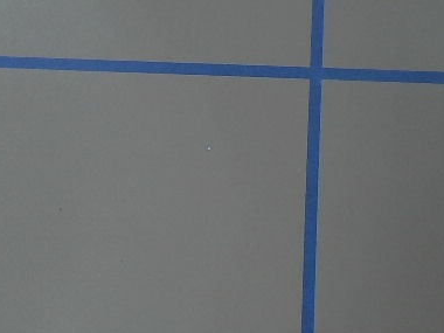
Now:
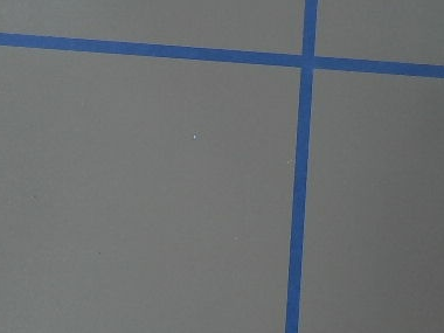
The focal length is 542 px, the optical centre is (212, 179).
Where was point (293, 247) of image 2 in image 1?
[307, 252]
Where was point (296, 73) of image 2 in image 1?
[305, 84]
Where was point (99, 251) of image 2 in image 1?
[122, 259]
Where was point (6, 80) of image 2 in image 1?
[32, 100]
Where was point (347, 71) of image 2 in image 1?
[354, 81]
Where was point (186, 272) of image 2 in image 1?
[204, 278]
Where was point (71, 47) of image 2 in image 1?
[92, 68]
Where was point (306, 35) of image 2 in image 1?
[314, 48]
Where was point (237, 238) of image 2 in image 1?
[252, 245]
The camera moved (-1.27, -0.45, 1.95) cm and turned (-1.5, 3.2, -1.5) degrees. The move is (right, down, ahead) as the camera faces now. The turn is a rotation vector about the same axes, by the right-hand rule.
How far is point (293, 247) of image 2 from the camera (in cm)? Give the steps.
Same point in image 1: (307, 252)
Lens distortion: small
Corrected for the turn = (307, 252) rotated by (1.5, -3.2, 1.5) degrees = (274, 239)
Disparity in x = 274 - 293 = -19 px
Pixels from centre = 274 - 212 = 62 px
Depth = (focal length * move right - pixels from centre * move ahead) / disparity = (542 * (-1.27) - 62 * 1.95) / (-19) = (-688.34 - 120.9) / (-19) = -809.24 / (-19) = 42.6 cm
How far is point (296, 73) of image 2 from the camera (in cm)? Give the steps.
Same point in image 1: (305, 84)
Lens distortion: small
Corrected for the turn = (305, 84) rotated by (1.5, -3.2, 1.5) degrees = (277, 72)
Disparity in x = 277 - 296 = -19 px
Pixels from centre = 277 - 212 = 65 px
Depth = (focal length * move right - pixels from centre * move ahead) / disparity = (542 * (-1.27) - 65 * 1.95) / (-19) = (-688.34 - 126.75) / (-19) = -815.09 / (-19) = 42.9 cm
